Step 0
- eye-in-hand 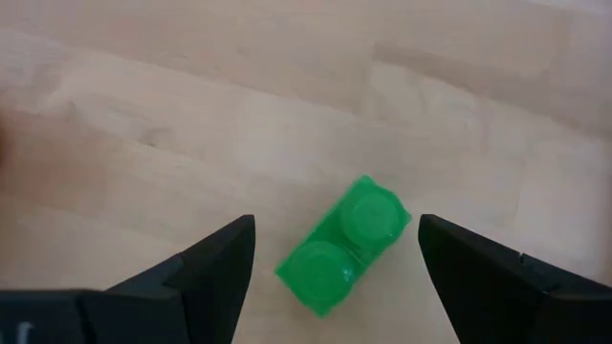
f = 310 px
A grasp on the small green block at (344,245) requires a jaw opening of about 1.1 inches.
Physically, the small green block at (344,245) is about 2.2 inches in length.
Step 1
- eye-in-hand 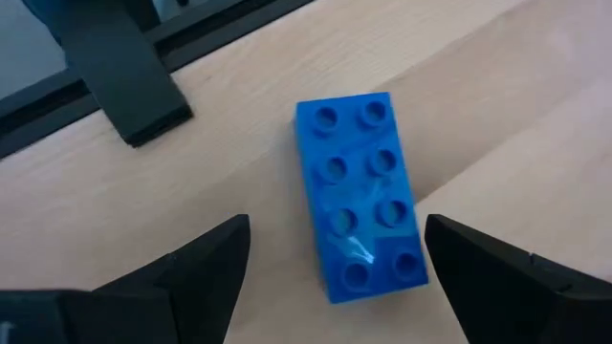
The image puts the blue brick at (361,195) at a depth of 3.5 inches.
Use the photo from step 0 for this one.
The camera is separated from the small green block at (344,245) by 4.9 inches.
